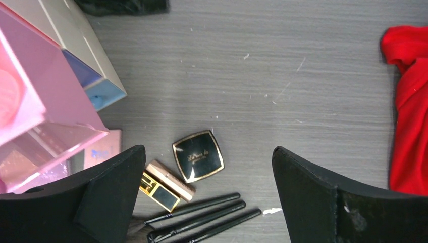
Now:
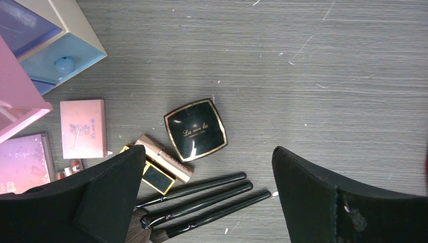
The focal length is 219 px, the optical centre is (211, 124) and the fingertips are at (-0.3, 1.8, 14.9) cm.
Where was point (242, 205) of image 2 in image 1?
[237, 222]
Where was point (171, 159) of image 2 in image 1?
[177, 180]
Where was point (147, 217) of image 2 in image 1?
[153, 234]
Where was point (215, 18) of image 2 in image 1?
[214, 68]
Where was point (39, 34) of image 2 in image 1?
[83, 79]
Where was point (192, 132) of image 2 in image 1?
[195, 158]
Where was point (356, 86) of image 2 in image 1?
[326, 121]
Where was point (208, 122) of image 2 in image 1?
[208, 149]
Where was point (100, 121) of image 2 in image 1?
[118, 147]
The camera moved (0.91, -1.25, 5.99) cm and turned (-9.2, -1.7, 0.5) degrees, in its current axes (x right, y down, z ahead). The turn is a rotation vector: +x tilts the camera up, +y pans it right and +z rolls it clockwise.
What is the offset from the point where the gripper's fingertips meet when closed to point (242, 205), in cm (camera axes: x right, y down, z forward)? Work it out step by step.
Same point in image 1: (237, 222)
Lens distortion: small
With the camera's turn undone = (237, 222) rotated by (9.2, 1.7, -0.5) degrees = (243, 182)
Disparity in y = 182 - 205 = -23 px
Pixels from centre = 182 - 124 = 58 px
Depth = (focal length * move down - pixels from centre * move ahead) / disparity = (219 * (-1.25) - 58 * 5.99) / (-23) = (-273.75 - 347.42) / (-23) = -621.17 / (-23) = 27.0 cm
Right of the camera = (x - centre x) * depth / focal length = (242 - 211) * 27.0 / 219 = 3.8 cm
Down from the camera = (y - centre y) * depth / focal length = (205 - 124) * 27.0 / 219 = 10.0 cm
From the fingertips = (right, down, depth) - fingertips = (3.8, 10.0, 27.0) - (-0.3, 1.8, 14.9) = (4.1, 8.2, 12.1) cm
Between the fingers? no
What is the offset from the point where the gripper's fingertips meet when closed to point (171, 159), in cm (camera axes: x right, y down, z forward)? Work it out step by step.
Same point in image 1: (177, 180)
Lens distortion: small
With the camera's turn undone = (177, 180) rotated by (9.2, 1.7, -0.5) degrees = (185, 144)
Disparity in y = 144 - 159 = -15 px
Pixels from centre = 144 - 124 = 20 px
Depth = (focal length * move down - pixels from centre * move ahead) / disparity = (219 * (-1.25) - 20 * 5.99) / (-15) = (-273.75 - 119.8) / (-15) = -393.55 / (-15) = 26.2 cm
Right of the camera = (x - centre x) * depth / focal length = (171 - 211) * 26.2 / 219 = -4.8 cm
Down from the camera = (y - centre y) * depth / focal length = (159 - 124) * 26.2 / 219 = 4.2 cm
From the fingertips = (right, down, depth) - fingertips = (-4.8, 4.2, 26.2) - (-0.3, 1.8, 14.9) = (-4.5, 2.4, 11.3) cm
Between the fingers? no
